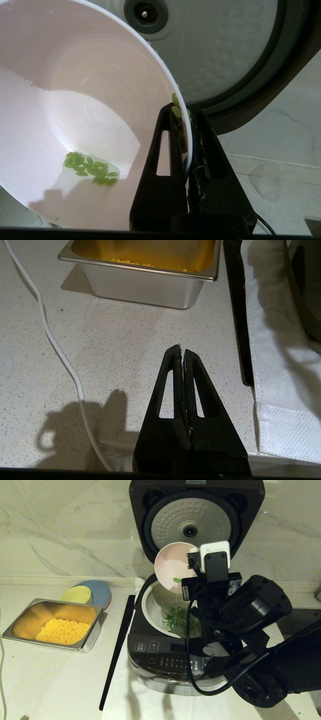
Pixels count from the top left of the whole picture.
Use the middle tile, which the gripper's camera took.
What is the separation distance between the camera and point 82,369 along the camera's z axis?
32.6cm

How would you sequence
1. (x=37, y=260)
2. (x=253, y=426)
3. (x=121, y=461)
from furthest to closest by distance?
(x=37, y=260)
(x=253, y=426)
(x=121, y=461)

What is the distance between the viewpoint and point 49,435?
0.890 ft

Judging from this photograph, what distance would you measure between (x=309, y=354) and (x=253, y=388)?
123 mm

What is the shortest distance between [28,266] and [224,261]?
43.5 centimetres

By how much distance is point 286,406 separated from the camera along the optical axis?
311mm

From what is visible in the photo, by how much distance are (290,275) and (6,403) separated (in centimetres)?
53.8

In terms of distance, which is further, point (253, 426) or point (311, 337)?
point (311, 337)

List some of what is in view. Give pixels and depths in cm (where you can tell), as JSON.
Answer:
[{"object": "counter", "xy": [4, 357], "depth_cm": 33.1}, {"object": "white cable", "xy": [60, 351]}]

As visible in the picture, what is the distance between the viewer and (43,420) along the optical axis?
28.1cm

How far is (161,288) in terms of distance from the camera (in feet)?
1.195

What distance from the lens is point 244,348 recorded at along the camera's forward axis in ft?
1.217

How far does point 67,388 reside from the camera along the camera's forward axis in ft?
1.007

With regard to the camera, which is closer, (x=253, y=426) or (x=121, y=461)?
(x=121, y=461)

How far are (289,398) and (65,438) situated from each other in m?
0.316

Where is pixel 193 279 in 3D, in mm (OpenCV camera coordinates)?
(49, -121, 327)

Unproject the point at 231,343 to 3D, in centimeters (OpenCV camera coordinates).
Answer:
(12.4, -2.9, 37.9)

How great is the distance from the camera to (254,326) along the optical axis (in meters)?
0.392
